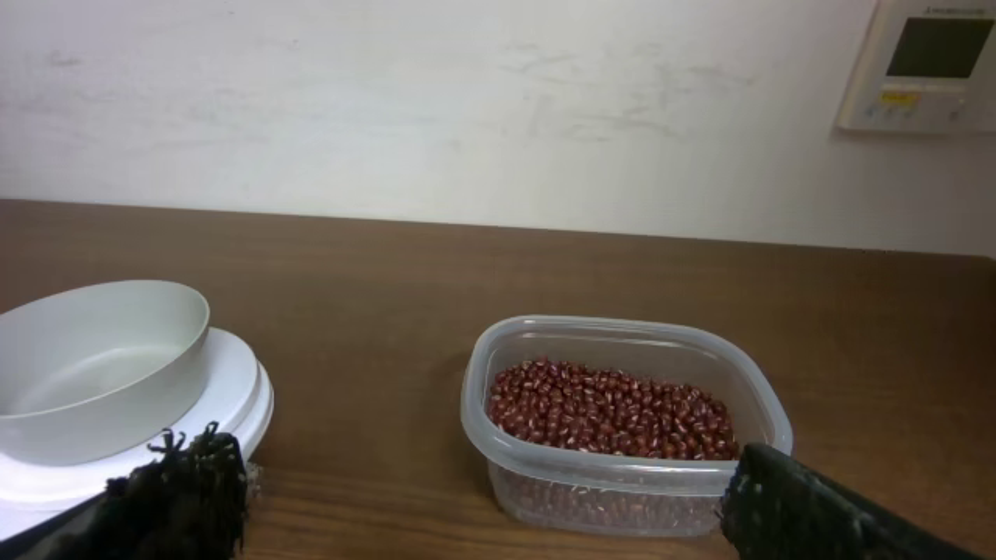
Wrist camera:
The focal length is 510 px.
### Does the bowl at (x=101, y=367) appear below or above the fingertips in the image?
above

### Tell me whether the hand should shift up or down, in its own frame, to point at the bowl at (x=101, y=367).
down

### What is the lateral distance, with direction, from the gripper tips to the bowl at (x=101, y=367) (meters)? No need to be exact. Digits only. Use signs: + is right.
-0.24

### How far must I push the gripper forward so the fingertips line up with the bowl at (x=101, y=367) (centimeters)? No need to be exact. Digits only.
19

